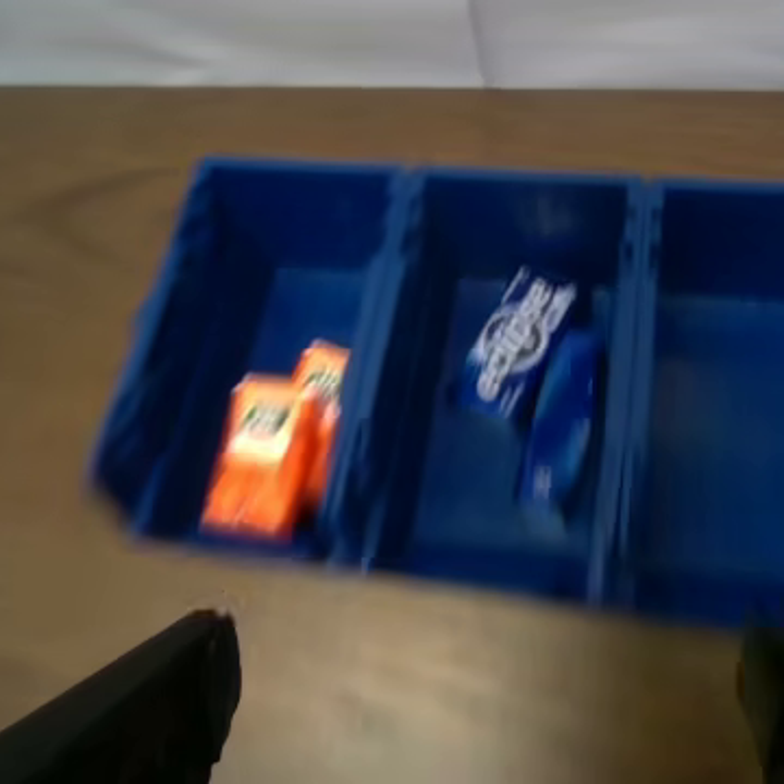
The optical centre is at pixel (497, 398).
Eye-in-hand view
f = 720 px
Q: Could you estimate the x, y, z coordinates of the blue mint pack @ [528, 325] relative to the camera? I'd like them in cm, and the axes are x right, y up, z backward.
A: (1.4, 3.4, -32.6)
